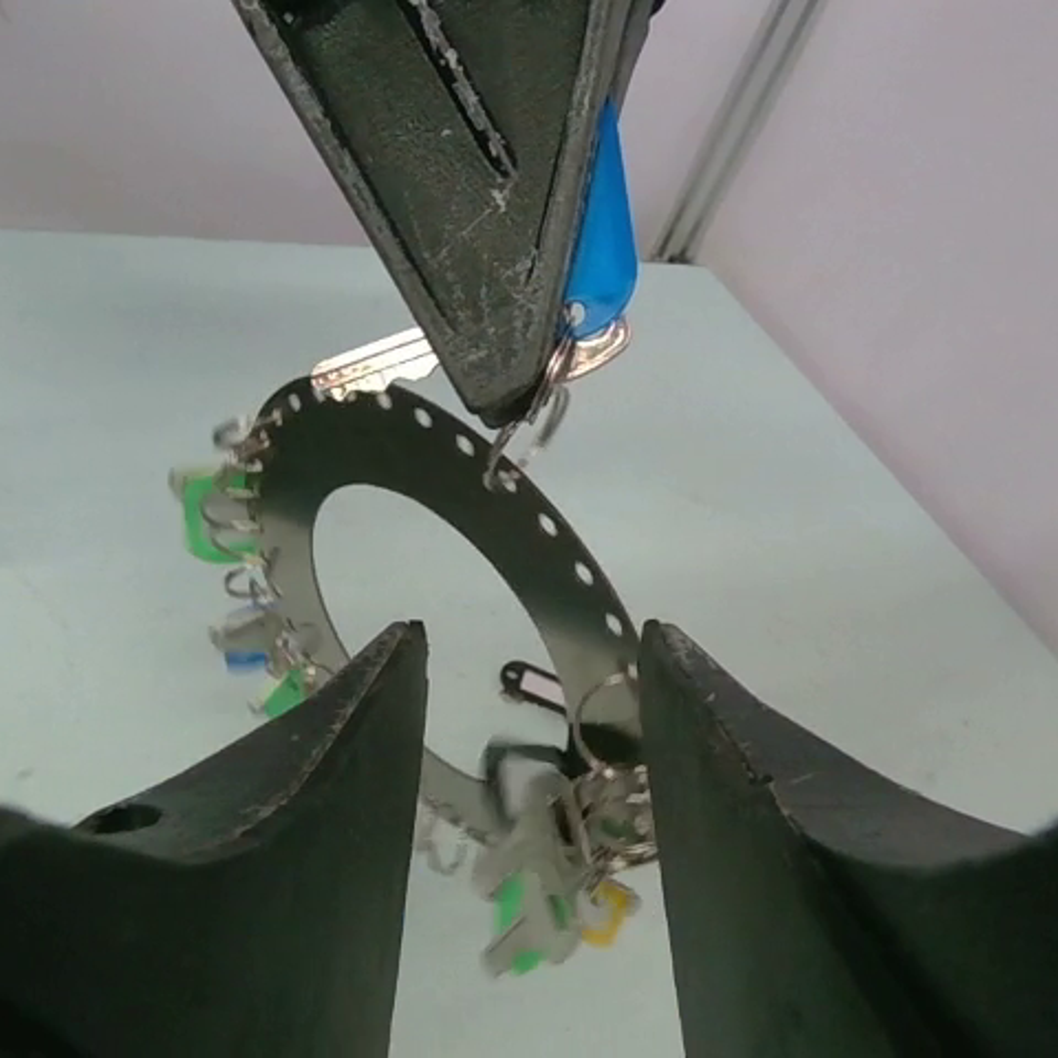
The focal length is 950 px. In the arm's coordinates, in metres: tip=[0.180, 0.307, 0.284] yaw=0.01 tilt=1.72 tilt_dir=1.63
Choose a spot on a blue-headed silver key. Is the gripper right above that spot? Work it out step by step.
Blue-headed silver key: at (596, 210)
Spot straight below the gripper: below the image
Offset right in the image ~ -0.007 m
Offset up in the image ~ 0.043 m
Image right, in the arm's axes = (cos(yaw), sin(yaw)) = (cos(0.01), sin(0.01)) = (1.000, 0.010)
Image up, in the arm's axes = (-sin(yaw), cos(yaw)) = (-0.010, 1.000)
Move = offset right * image right + offset up * image up = -0.007 * (1.000, 0.010) + 0.043 * (-0.010, 1.000) = (-0.007, 0.043) m
Goal = tip + move = (0.180, 0.307) + (-0.007, 0.043) = (0.173, 0.350) m
Length of the move = sqrt((-0.007)**2 + 0.043**2) = 0.044 m
Lined up (within 0.02 m)? 0.044 >= 0.02, so no
